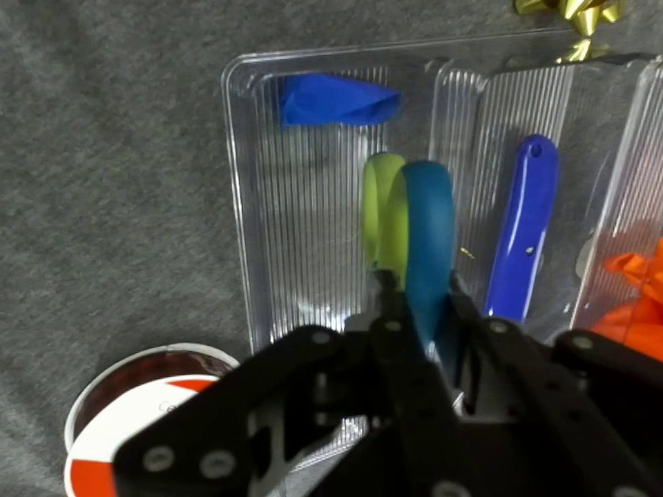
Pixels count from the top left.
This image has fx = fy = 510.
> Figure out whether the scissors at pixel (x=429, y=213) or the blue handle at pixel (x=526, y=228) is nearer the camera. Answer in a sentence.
That's the scissors.
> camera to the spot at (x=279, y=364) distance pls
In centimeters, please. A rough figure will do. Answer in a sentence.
I'd say 11 centimeters.
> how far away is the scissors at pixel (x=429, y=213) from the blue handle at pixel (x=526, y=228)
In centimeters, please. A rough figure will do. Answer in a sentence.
My estimate is 13 centimeters.
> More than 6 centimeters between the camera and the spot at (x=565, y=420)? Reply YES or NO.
YES
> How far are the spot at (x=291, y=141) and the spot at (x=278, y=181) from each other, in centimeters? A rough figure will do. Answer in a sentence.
That's roughly 2 centimeters.
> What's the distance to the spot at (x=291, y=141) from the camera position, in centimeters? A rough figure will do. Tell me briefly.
Around 24 centimeters.
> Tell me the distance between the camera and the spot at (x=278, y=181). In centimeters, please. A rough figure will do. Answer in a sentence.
It's 24 centimeters away.
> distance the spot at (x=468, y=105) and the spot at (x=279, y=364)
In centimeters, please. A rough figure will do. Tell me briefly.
roughly 18 centimeters
